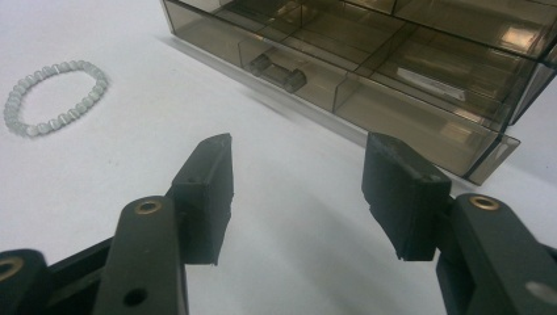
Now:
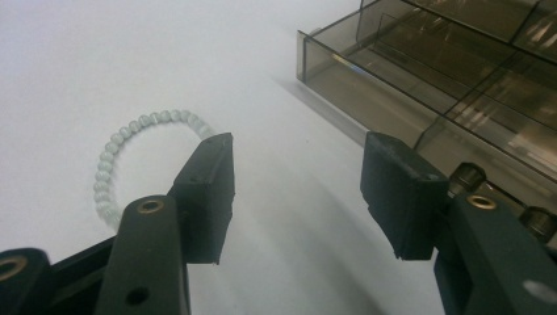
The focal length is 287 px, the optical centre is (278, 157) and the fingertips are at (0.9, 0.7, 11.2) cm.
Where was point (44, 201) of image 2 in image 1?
out of view
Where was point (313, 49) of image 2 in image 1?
[175, 7]
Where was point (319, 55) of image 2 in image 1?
[185, 13]
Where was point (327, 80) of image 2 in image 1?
[198, 33]
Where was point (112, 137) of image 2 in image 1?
[19, 81]
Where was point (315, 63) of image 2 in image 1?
[187, 21]
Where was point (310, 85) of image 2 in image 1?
[183, 38]
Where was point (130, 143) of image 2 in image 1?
[36, 87]
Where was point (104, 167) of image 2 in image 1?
[13, 100]
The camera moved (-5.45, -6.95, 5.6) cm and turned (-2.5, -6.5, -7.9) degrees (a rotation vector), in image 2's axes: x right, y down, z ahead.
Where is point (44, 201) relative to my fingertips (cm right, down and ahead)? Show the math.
In image 1: out of view, so can't triangulate
Depth by eye ≈ 13.0 cm
Right of the camera = (x − centre x) × depth ÷ focal length = (44 − 278) × 13.0 ÷ 287 = -10.6 cm
Down from the camera = (y − centre y) × depth ÷ focal length = (201 − 157) × 13.0 ÷ 287 = 2.0 cm
Offset = (right, down, depth) − fingertips = (-10.6, 2.0, 13.0) − (0.9, 0.7, 11.2) = (-11.5, 1.3, 1.8) cm
Between the fingers? no
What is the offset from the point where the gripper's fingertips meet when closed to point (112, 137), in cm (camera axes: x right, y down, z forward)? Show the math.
In image 1: (19, 81)
Lens distortion: small
Without the rotation = (19, 81) rotated by (2.5, 6.5, 7.9) degrees = (82, 44)
Parallax in y = 44 − 137 = -93 px
Pixels from centre = 44 − 157 = -113 px
Depth = (focal length × move down − pixels from centre × move ahead) ÷ parallax = (287 × (-6.95) − (-113) × 5.6) ÷ (-93) = (-1994.65 − (-632.8)) ÷ (-93) = -1361.85 ÷ (-93) = 14.6 cm
Right of the camera = (x − centre x) × depth ÷ focal length = (112 − 278) × 14.6 ÷ 287 = -8.4 cm
Down from the camera = (y − centre y) × depth ÷ focal length = (137 − 157) × 14.6 ÷ 287 = -1.0 cm
Offset = (right, down, depth) − fingertips = (-8.4, -1.0, 14.6) − (0.9, 0.7, 11.2) = (-9.3, -1.7, 3.4) cm
Between the fingers? no
